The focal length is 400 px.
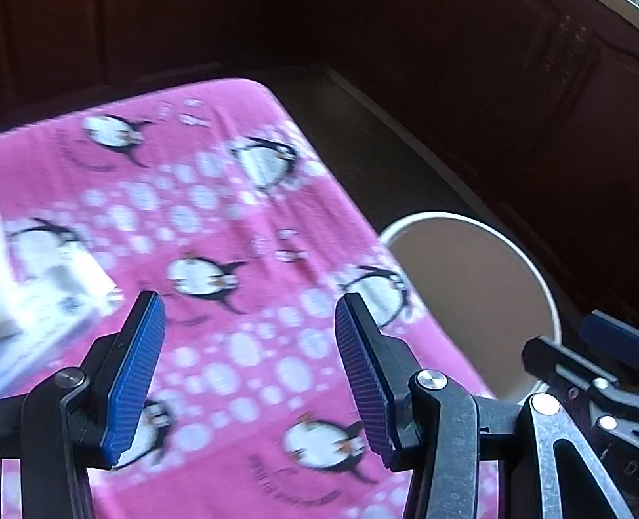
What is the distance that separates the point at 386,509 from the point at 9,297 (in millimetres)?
256

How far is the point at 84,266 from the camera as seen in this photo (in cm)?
23.3

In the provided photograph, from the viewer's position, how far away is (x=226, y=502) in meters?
0.195

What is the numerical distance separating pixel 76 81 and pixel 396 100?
1.053m

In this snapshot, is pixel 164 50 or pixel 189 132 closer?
pixel 189 132

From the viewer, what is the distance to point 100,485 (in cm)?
17.9

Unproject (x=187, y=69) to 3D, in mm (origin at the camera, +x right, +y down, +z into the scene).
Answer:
(-420, -621, 1164)

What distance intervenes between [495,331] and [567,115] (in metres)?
0.660

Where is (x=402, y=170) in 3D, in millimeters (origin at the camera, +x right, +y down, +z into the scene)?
(278, -284, 1291)

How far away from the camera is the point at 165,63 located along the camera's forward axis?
1095 mm

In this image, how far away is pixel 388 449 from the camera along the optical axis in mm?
74

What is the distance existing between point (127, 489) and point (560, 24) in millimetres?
1131

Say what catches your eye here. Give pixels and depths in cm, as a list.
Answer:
- pink penguin cloth (242, 237): 30.1 cm

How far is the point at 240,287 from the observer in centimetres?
27.9

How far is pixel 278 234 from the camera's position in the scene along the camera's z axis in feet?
1.019

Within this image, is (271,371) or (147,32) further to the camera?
(147,32)

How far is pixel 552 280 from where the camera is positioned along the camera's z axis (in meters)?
1.067

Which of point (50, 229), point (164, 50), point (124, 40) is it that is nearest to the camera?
point (50, 229)
